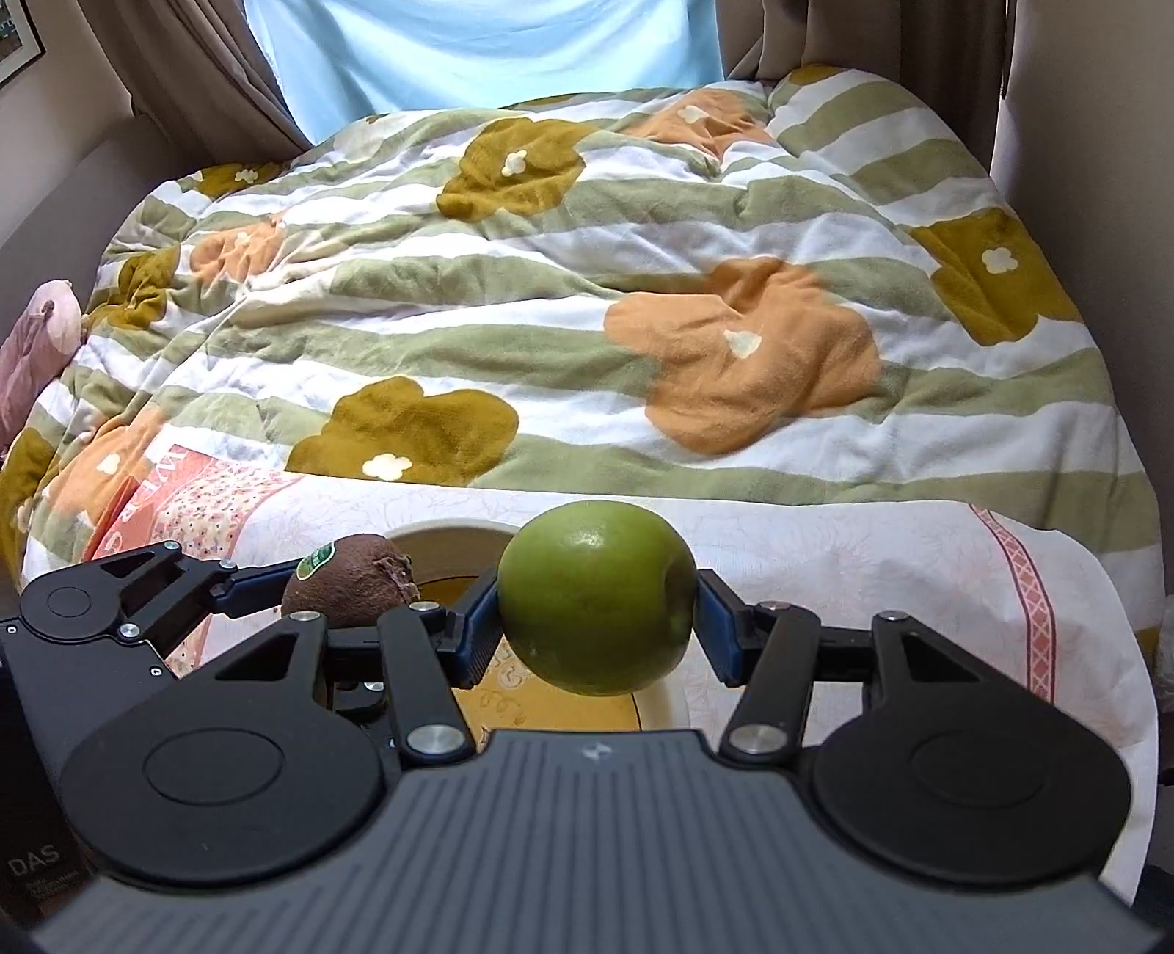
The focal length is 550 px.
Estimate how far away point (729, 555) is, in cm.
24.5
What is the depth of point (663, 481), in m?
0.47
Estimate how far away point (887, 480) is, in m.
0.43
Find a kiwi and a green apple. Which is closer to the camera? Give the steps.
Kiwi: pixel (356, 577), depth ≈ 16.1 cm
Green apple: pixel (596, 581), depth ≈ 11.1 cm
Compare the depths: 11.1 < 16.1
Closer to the camera: green apple
